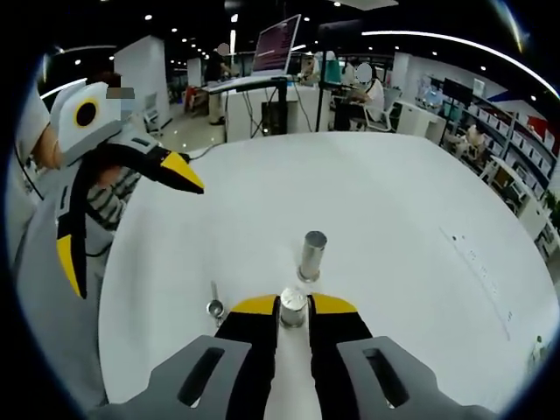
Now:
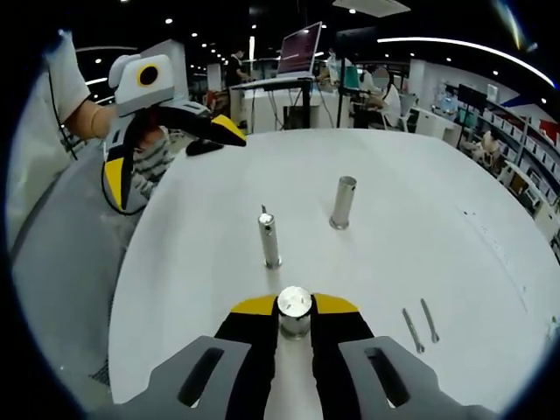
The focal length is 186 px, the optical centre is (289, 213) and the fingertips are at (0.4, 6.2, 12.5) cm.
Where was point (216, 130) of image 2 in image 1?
[167, 174]
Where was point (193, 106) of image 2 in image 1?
[143, 141]
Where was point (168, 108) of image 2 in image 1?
[116, 146]
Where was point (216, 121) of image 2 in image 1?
[166, 164]
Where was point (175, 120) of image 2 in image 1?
[126, 158]
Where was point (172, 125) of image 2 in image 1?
[125, 163]
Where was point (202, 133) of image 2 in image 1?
[154, 176]
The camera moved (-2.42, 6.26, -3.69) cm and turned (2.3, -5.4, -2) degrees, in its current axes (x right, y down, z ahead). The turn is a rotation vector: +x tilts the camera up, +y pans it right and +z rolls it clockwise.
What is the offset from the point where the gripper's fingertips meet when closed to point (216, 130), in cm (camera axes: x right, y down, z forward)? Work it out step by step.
In image 1: (167, 174)
Lens distortion: too large to triangulate
Depth by eye ≈ 21.0 cm
Right of the camera ≈ -9.4 cm
Down from the camera ≈ -10.7 cm
From the fingertips = (right, down, depth) − fingertips = (-9.4, -10.7, 21.0) − (0.4, 6.2, 12.5) = (-9.8, -16.9, 8.5) cm
Between the fingers? no
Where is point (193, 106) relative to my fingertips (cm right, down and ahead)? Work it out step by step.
In image 1: (143, 141)
Lens distortion: too large to triangulate
Depth by eye ≈ 19.8 cm
Right of the camera ≈ -13.1 cm
Down from the camera ≈ -14.7 cm
From the fingertips = (right, down, depth) − fingertips = (-13.1, -14.7, 19.8) − (0.4, 6.2, 12.5) = (-13.5, -20.9, 7.3) cm
Between the fingers? no
